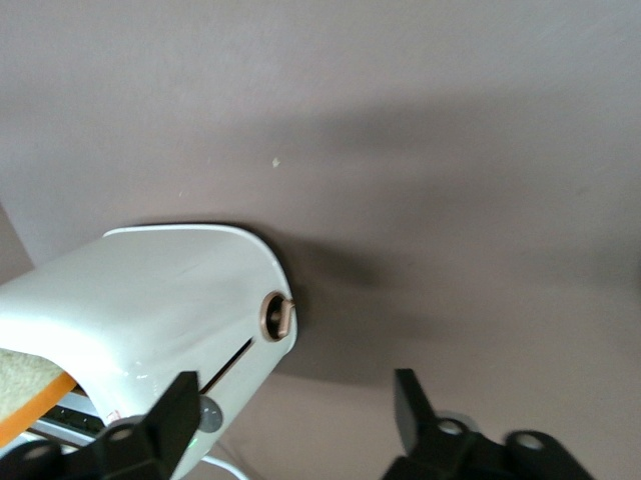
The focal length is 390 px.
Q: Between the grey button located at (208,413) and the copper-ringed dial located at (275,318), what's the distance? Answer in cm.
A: My estimate is 10.0 cm.
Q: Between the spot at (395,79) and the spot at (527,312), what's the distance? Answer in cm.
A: My estimate is 18.0 cm.
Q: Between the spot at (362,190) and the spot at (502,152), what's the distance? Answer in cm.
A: My estimate is 9.4 cm.
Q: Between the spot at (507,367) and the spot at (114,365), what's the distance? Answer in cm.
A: My estimate is 26.5 cm.
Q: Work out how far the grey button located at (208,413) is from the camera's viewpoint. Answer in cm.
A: Roughly 21.2 cm from the viewpoint.
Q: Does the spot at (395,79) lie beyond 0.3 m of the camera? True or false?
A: False
